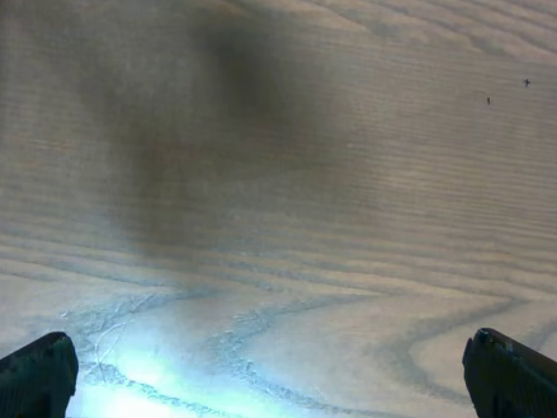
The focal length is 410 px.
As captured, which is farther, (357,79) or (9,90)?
(357,79)

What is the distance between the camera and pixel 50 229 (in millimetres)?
235

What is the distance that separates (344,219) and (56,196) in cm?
17.8

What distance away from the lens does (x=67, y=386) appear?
9.2 centimetres

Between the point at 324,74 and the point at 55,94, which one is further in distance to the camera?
the point at 324,74

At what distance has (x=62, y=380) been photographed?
8.9 centimetres

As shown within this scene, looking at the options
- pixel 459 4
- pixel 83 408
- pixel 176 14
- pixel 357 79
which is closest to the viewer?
pixel 83 408

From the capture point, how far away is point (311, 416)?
10.09 inches

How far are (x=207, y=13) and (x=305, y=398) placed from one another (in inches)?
10.00

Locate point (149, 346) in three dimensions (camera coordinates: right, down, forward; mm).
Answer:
(-76, 81, 241)

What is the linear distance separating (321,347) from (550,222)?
19.4cm

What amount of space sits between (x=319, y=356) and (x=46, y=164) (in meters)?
0.202

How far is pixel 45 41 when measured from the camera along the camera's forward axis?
0.245 meters

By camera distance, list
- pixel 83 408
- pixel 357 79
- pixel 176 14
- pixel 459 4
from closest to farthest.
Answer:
pixel 83 408 → pixel 176 14 → pixel 357 79 → pixel 459 4

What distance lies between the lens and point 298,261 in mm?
264

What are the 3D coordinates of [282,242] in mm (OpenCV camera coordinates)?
(2, 21, 263)

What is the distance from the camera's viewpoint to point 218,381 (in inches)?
9.73

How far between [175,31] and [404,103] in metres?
0.162

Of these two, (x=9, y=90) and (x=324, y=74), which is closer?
(x=9, y=90)

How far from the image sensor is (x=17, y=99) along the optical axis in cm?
23.8

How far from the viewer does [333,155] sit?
276 mm

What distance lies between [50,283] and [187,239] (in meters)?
0.081

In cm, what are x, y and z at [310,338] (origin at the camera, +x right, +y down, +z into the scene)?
(2.0, 8.2, 26.1)
